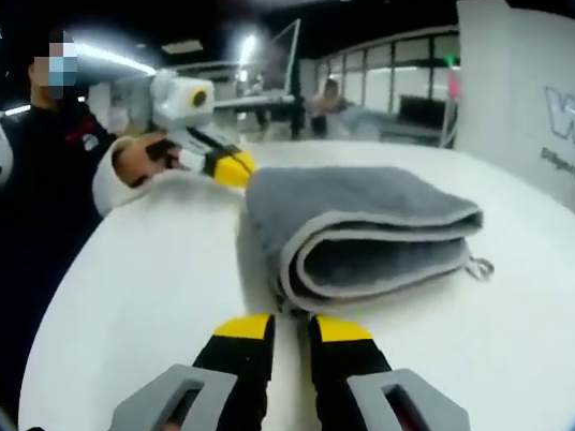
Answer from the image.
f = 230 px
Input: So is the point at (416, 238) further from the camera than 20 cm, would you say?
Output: no
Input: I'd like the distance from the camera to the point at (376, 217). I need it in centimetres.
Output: 10
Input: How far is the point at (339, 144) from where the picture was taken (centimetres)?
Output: 65
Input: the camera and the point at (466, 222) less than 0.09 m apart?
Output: no
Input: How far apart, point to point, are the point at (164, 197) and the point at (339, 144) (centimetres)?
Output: 52
